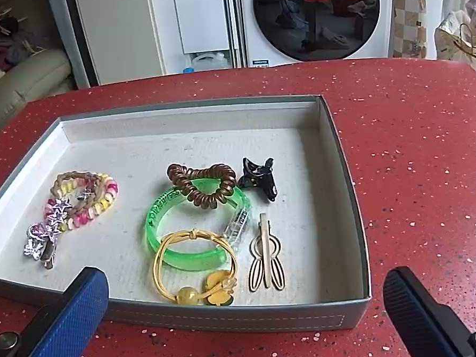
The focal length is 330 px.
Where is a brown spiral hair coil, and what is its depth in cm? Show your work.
Pixel: (180, 175)
Opposite edges: (174, 186), (235, 186)
Size in pixels = 235 - 174 = 61 px
Actual size ≈ 4.4 cm
Distance from the camera = focal length * actual size / size in pixels = 330 * 4.4 / 61 = 23.8 cm
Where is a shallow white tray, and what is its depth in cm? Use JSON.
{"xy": [313, 216], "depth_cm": 23.0}
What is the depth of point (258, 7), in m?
1.128
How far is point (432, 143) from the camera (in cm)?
28.6
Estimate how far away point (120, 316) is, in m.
0.169
